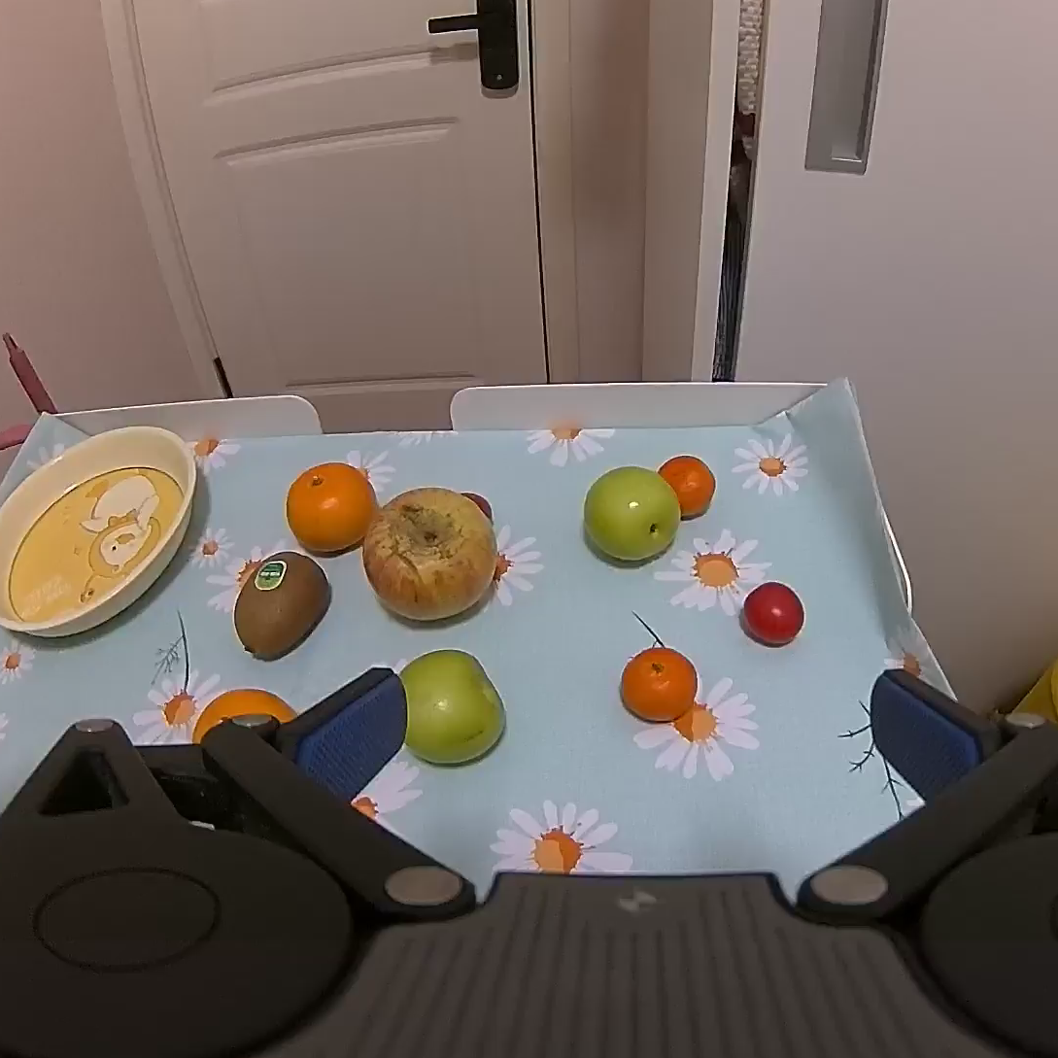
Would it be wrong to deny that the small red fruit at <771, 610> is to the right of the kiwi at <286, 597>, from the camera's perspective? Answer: Yes.
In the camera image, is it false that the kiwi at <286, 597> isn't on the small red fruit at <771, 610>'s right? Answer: No.
